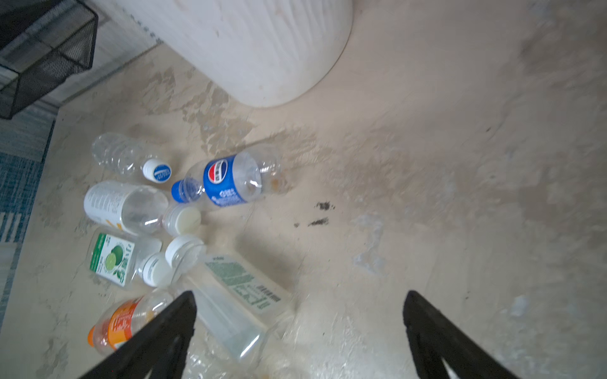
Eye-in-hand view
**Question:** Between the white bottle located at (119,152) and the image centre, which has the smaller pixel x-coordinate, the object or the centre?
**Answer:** the object

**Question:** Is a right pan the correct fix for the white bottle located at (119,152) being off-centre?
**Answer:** no

